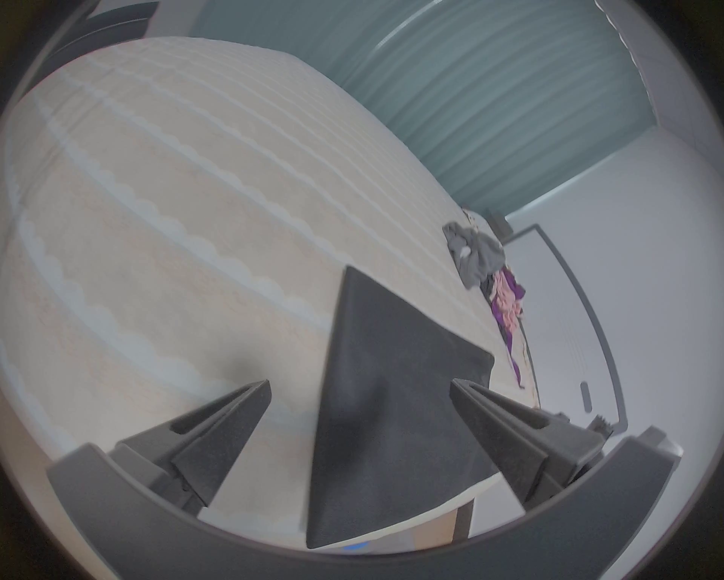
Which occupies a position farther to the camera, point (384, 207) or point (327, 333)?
point (384, 207)

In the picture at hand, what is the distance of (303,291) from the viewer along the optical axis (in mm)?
156

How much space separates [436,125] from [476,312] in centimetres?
135.9

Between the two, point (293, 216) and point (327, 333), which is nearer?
point (327, 333)

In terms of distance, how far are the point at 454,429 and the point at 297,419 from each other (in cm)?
19.0

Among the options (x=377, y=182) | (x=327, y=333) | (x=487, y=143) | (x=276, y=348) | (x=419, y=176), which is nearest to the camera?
(x=276, y=348)

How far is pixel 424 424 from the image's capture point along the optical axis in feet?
0.535

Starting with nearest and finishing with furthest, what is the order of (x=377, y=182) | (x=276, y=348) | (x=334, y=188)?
(x=276, y=348) → (x=334, y=188) → (x=377, y=182)

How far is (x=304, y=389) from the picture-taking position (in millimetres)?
123

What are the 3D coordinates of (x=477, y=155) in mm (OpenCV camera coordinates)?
(883, -1012, 1149)

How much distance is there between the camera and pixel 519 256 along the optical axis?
116.8 centimetres

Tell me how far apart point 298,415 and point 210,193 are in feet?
0.608

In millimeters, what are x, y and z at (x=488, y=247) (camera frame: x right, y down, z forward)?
(359, -119, 480)

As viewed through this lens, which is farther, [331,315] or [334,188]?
[334,188]

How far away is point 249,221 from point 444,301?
1.059 ft

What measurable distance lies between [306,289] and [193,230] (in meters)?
0.099

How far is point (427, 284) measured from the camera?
0.316 meters

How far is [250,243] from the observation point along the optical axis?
5.54 inches

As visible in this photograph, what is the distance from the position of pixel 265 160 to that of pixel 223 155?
0.049 m

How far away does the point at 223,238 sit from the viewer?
12.7cm

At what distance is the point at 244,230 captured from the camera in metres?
0.141

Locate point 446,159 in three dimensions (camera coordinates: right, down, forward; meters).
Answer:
(0.647, -0.986, 1.230)

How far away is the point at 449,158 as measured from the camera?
1.218m
